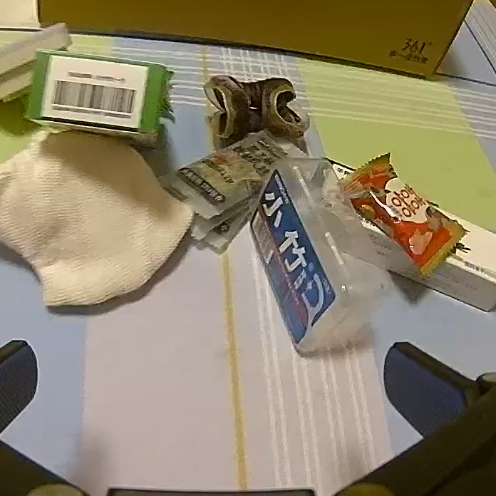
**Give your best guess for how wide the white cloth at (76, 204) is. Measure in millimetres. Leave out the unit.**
86

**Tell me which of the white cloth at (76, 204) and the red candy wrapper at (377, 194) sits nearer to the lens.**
white cloth

